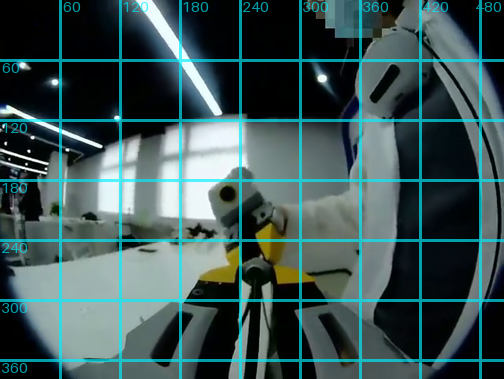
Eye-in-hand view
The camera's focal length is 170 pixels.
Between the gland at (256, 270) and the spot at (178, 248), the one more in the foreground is the gland at (256, 270).
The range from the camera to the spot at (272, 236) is 0.5 ft.
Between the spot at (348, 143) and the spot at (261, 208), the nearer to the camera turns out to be the spot at (261, 208).
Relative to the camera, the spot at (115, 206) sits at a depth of 9.0 ft.
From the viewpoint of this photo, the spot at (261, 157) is 8.5 ft away.
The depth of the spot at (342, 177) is 7.9 ft.
